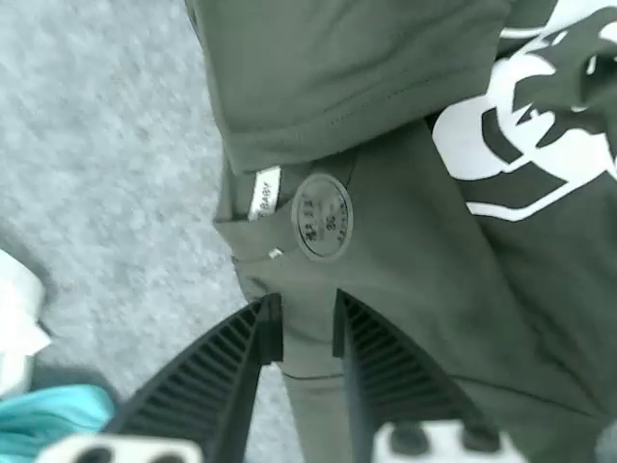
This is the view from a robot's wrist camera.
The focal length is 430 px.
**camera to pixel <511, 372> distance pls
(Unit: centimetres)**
18.6 cm

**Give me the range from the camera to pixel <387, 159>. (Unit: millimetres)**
187 mm

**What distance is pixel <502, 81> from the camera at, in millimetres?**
169 mm

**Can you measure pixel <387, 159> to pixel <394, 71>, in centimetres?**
3.5 cm

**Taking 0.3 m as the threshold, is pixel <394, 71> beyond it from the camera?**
no

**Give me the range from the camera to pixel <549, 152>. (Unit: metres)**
0.178 m

